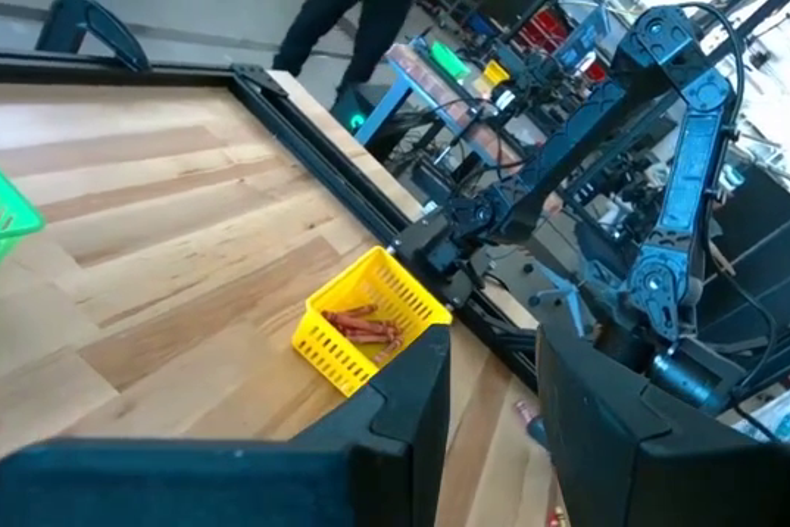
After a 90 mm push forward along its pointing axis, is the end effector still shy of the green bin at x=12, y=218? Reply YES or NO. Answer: YES
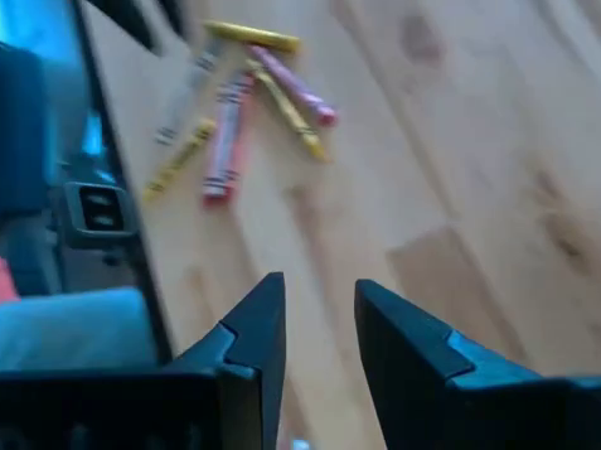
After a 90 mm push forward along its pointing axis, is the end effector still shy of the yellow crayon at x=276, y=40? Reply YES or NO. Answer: YES
